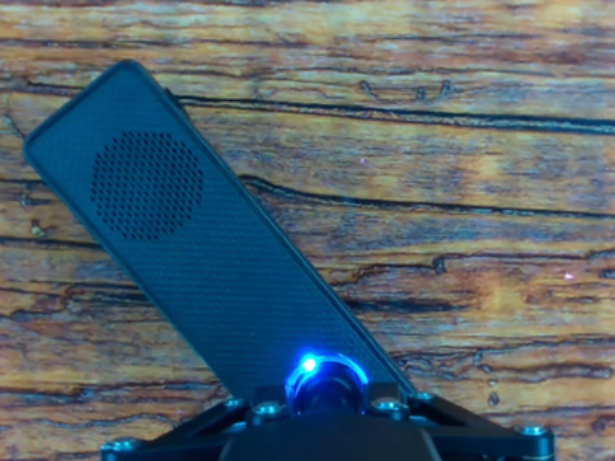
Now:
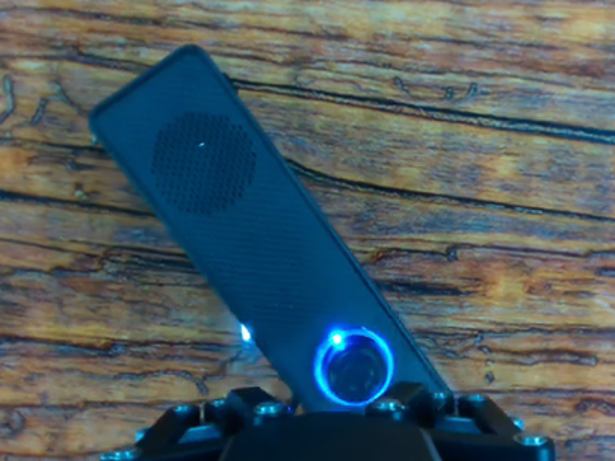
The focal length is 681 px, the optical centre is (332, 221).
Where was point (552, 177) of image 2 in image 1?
[541, 175]
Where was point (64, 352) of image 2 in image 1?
[31, 401]
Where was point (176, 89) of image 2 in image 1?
[115, 106]
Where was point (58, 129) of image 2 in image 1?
[11, 164]
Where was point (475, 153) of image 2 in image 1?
[454, 155]
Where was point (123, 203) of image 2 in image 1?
[81, 237]
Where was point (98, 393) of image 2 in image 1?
[70, 444]
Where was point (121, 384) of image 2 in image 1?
[93, 432]
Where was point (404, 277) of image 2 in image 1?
[389, 294]
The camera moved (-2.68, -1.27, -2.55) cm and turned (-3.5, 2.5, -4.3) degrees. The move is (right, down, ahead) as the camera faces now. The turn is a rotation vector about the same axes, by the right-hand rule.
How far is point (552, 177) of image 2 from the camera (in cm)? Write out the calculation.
Match in image 1: (541, 175)
Lens distortion: small
Corrected for the turn = (541, 175) rotated by (3.5, -2.5, 4.3) degrees = (514, 148)
Shift in x = 514 - 552 = -38 px
Pixels from centre = 514 - 332 = 182 px
Depth = (focal length * move right - pixels from centre * move ahead) / shift = (681 * (-2.68) - 182 * (-2.55)) / (-38) = (-1825.08 - (-464.1)) / (-38) = -1360.98 / (-38) = 35.8 cm
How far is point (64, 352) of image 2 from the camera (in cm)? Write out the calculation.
Match in image 1: (31, 401)
Lens distortion: small
Corrected for the turn = (31, 401) rotated by (3.5, -2.5, 4.3) degrees = (-12, 336)
Shift in x = -12 - 64 = -76 px
Pixels from centre = -12 - 332 = -344 px
Depth = (focal length * move right - pixels from centre * move ahead) / shift = (681 * (-2.68) - (-344) * (-2.55)) / (-76) = (-1825.08 - 877.2) / (-76) = -2702.28 / (-76) = 35.6 cm
